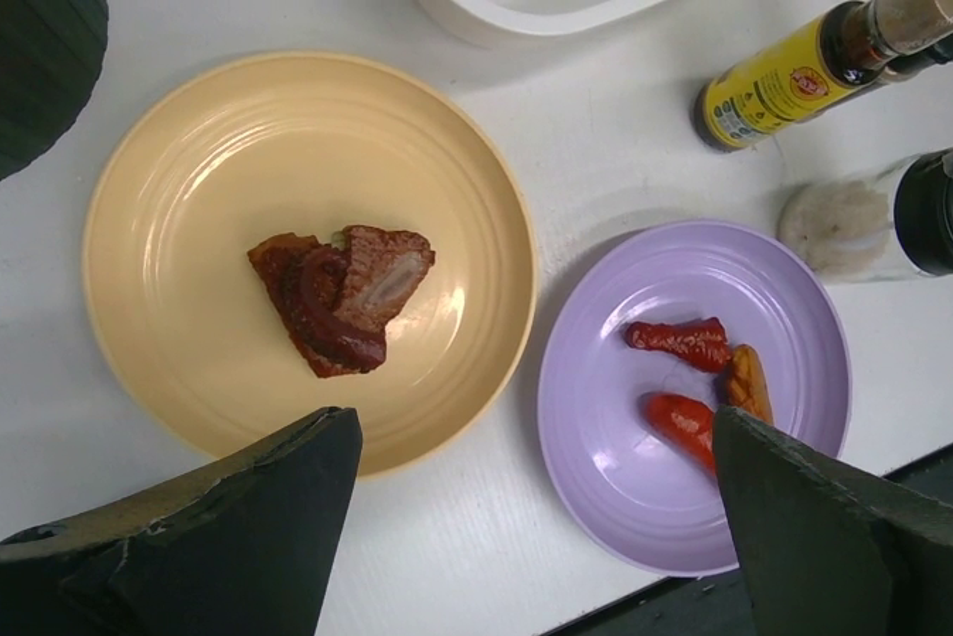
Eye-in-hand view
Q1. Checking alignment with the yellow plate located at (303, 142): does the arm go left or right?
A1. left

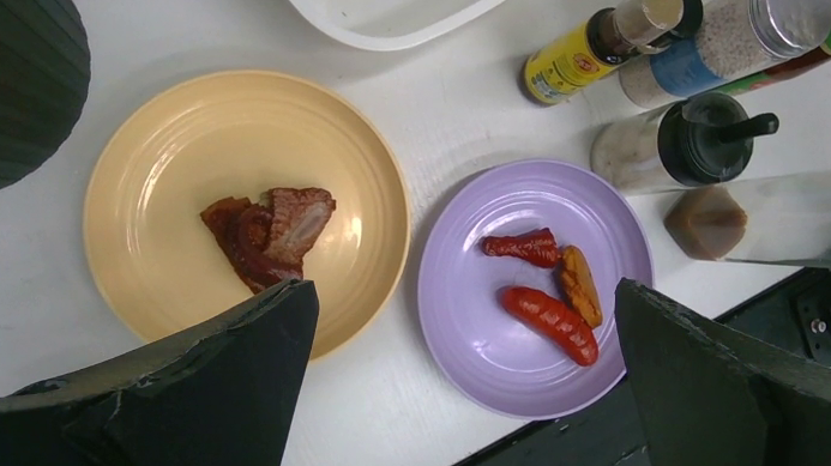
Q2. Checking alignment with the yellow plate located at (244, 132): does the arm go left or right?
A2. left

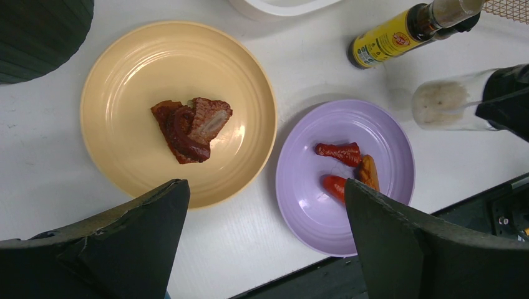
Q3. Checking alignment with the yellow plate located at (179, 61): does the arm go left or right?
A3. left

